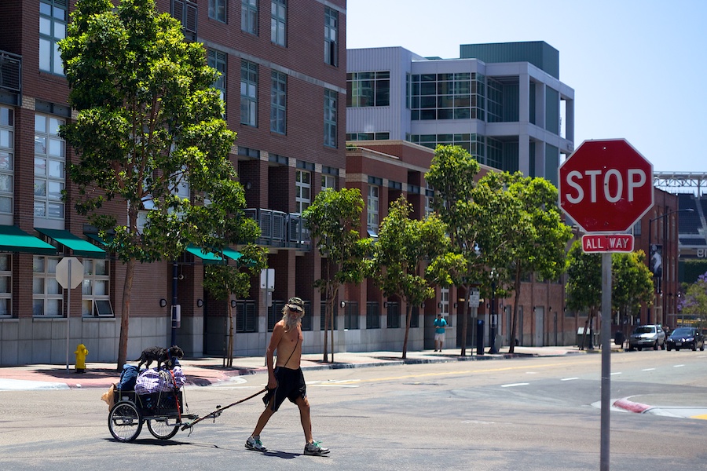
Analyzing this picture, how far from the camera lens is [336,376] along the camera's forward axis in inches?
1234

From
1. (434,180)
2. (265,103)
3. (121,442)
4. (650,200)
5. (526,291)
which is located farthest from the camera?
(526,291)

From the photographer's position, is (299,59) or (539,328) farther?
(539,328)

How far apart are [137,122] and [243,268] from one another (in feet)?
46.2

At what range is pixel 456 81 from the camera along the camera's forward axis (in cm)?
7688

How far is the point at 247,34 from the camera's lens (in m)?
41.4

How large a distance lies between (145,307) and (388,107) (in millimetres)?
44098

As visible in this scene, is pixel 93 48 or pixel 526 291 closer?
pixel 93 48

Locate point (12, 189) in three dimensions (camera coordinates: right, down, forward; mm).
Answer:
(-9524, -1285, 29984)

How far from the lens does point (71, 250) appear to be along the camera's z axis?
3117 cm

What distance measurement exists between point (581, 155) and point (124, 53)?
21497 millimetres

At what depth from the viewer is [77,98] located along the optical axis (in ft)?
91.2

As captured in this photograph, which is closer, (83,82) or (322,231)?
(83,82)

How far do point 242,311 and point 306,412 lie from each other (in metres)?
28.8

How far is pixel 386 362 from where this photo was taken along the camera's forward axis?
40531 mm

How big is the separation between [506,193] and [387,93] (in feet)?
92.6

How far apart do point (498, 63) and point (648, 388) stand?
54.7m

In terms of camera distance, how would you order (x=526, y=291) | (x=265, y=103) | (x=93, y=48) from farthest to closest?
(x=526, y=291)
(x=265, y=103)
(x=93, y=48)

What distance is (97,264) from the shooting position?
33.5 metres

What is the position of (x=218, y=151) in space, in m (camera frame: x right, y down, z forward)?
(-3.56, -2.21, 28.30)

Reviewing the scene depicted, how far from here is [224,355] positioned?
36.1m

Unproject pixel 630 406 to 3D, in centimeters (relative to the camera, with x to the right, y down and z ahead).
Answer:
(567, 350, 2197)

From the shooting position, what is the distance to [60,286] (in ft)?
104
